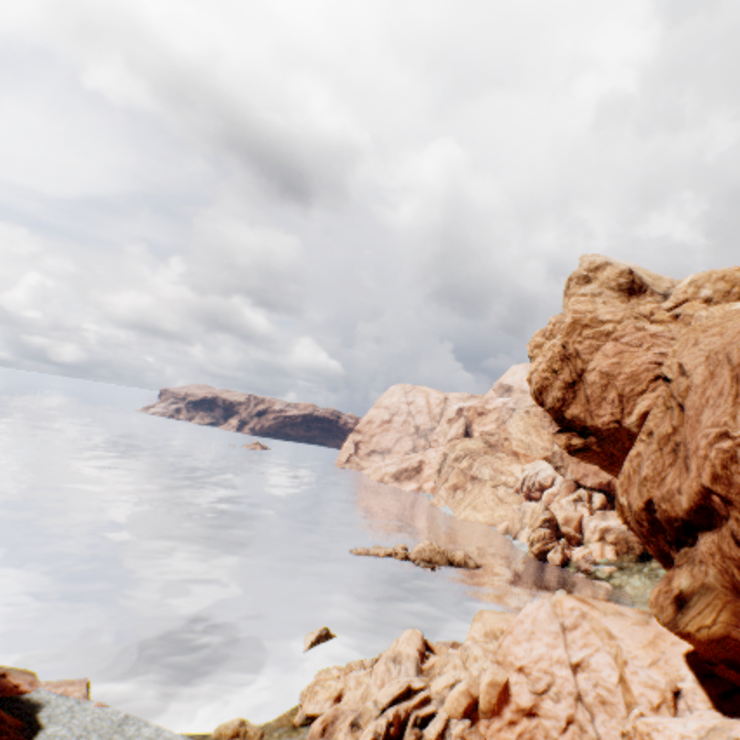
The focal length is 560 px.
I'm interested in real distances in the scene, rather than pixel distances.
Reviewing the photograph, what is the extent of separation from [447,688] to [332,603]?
85.3 ft

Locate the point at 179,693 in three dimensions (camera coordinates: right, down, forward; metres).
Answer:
(-11.16, 19.56, 34.15)

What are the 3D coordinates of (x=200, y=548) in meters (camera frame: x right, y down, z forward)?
(-18.50, 20.21, 64.37)

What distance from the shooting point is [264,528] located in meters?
77.0

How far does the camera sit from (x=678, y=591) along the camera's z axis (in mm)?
19007

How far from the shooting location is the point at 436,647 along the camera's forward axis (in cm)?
3272

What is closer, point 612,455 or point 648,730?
point 648,730

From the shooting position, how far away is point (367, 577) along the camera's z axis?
61.5 m

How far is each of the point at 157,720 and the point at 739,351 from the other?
34118 mm

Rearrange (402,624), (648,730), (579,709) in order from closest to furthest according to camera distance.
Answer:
1. (648,730)
2. (579,709)
3. (402,624)

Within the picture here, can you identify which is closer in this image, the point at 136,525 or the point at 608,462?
the point at 608,462

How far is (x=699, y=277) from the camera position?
2262 inches

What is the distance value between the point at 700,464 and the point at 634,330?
1544 inches

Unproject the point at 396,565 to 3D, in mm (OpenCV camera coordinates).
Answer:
(3702, 24400, 67898)

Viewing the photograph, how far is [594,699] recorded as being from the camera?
2380cm

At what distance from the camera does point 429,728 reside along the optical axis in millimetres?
26057

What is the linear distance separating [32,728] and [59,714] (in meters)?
2.58

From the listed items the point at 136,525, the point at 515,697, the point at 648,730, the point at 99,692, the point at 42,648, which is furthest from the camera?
the point at 136,525

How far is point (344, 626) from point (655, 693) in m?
30.4

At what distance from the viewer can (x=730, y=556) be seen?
16.4m

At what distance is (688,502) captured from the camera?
714 inches

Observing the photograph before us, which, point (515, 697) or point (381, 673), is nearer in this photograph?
point (515, 697)

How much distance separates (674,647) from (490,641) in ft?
33.4
